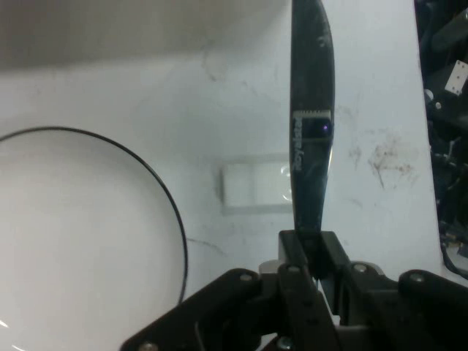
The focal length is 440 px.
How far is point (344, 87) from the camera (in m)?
0.31
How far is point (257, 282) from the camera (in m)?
0.13
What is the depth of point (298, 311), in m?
0.11
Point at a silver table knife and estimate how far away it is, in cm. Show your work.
Position in the image: (311, 146)
Opposite edges: (289, 123), (333, 124)
Span in the image = √((333 − 289)² + (124 − 123)²) = 44 px
Real span ≈ 1.7 cm
Depth = focal length × real span ÷ span in the image = 440 × 1.7 ÷ 44 = 17.0 cm
